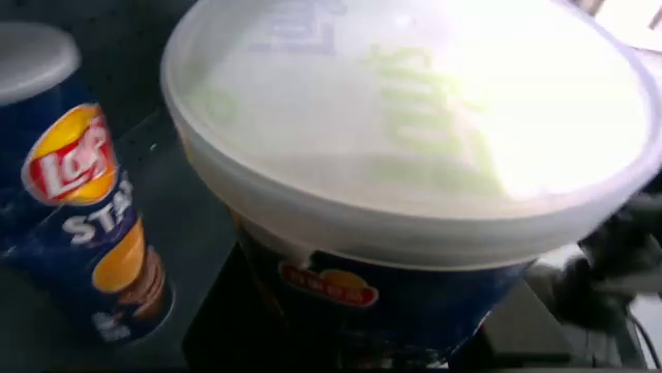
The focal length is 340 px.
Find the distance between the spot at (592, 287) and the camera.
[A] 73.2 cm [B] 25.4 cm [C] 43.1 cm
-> [C]
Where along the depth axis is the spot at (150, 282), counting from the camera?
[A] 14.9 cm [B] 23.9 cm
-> [B]
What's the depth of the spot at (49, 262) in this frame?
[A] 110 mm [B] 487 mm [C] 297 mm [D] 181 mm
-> [D]
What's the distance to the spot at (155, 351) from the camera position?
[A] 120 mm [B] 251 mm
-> [B]
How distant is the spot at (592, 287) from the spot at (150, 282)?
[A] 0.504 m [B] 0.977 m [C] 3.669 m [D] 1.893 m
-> [A]
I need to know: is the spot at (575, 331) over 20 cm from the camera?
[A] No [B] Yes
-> [B]
